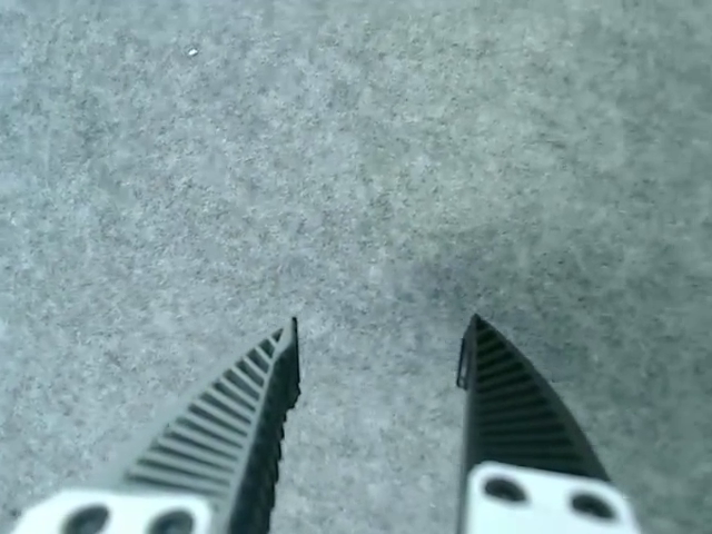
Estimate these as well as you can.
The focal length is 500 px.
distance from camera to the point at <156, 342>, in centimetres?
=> ~19.5 centimetres.
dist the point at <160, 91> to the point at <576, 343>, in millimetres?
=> ~178 millimetres.
